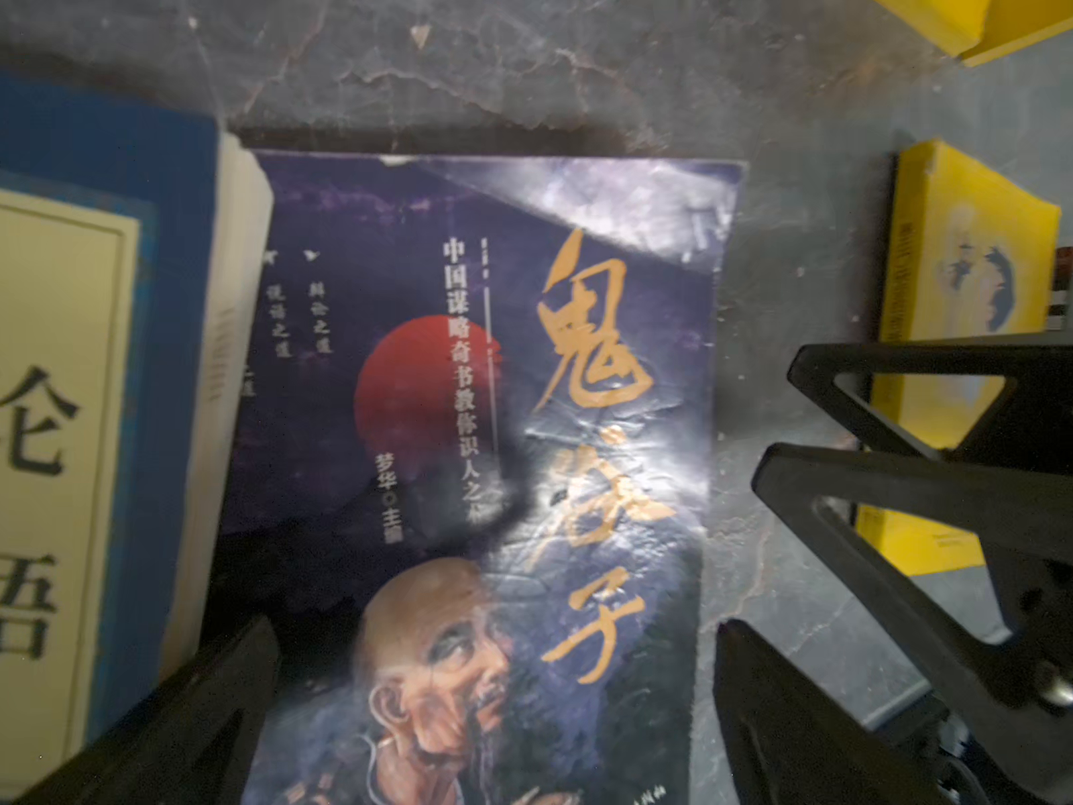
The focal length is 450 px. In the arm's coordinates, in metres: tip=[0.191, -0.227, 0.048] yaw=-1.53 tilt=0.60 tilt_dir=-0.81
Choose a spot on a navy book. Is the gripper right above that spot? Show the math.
Navy book: at (24, 453)
Where the gripper would land: (438, 590)
Error right in the picture ≈ -0.071 m
Error up in the picture ≈ 0.045 m
Picture right, in the arm's axes = (cos(yaw), sin(yaw)) = (cos(-1.53), sin(-1.53)) = (0.041, -0.999)
Picture up, in the arm's axes = (-sin(yaw), cos(yaw)) = (0.999, 0.041)
Move = error right * picture right + error up * picture up = -0.071 * (0.041, -0.999) + 0.045 * (0.999, 0.041) = (0.042, 0.073) m
New position = tip + move = (0.191, -0.227) + (0.042, 0.073) = (0.233, -0.154) m
Length of the move = sqrt(0.042^2 + 0.073^2) = 0.084 m
Lined up (within 0.02 m)? 0.084 >= 0.02, so no
